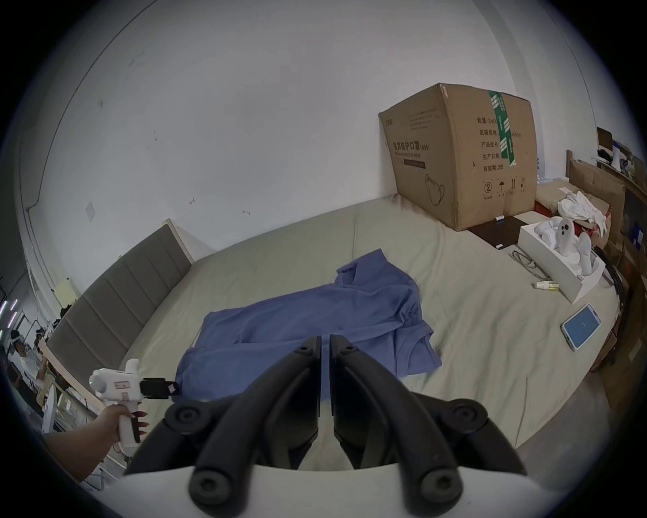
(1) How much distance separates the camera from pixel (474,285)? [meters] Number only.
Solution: 0.358
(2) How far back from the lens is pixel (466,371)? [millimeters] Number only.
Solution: 225
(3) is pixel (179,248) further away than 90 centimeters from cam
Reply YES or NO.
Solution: YES
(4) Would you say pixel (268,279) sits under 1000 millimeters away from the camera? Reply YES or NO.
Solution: YES
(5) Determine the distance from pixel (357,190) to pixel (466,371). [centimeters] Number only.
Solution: 103.0
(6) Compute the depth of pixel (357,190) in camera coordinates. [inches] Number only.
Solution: 41.9
